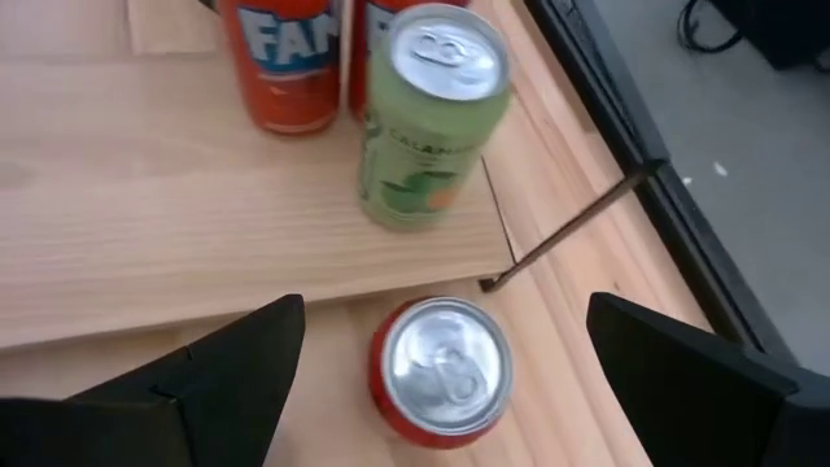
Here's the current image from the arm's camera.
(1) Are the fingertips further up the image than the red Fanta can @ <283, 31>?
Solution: No.
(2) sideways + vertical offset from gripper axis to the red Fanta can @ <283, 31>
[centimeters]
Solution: Left by 7.4 cm / up by 7.7 cm.
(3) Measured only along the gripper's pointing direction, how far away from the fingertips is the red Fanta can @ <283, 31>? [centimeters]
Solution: ~13.0 cm.
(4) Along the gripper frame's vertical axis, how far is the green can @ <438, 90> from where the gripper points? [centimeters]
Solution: Up by 5.1 cm.
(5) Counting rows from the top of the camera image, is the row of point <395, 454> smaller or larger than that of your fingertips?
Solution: Larger.
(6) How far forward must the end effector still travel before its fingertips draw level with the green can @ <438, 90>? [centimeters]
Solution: ~8.4 cm.
